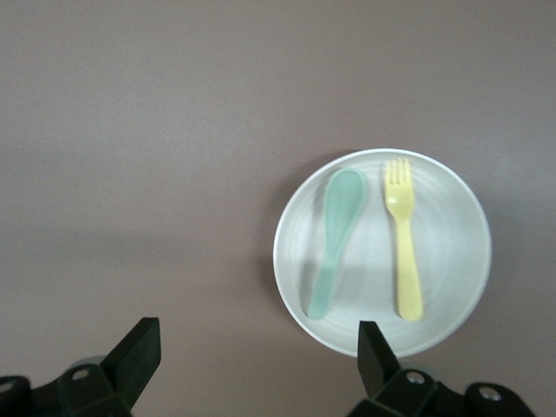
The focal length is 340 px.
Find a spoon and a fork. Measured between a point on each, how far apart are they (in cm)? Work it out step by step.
Spoon: pixel (346, 187), depth ≈ 31.2 cm
Fork: pixel (398, 182), depth ≈ 31.9 cm
Difference in the image plane ≈ 5.1 cm
Depth difference = 31.9 − 31.2 = 0.7 cm
Total distance = √(difference in the image plane² + depth difference²) = √(5.1² + 0.7²) = 5.1 cm
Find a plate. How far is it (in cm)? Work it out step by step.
Pixel: (448, 221)
Edges: (274, 250), (490, 254)
Apparent size = √((490 − 274)² + (254 − 250)²) = 216 px
True size ≈ 20.3 cm
Depth = focal length × true size ÷ apparent size = 340 × 20.3 ÷ 216 = 32.0 cm
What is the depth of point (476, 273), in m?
0.32
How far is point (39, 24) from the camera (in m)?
0.31
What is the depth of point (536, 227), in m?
0.33
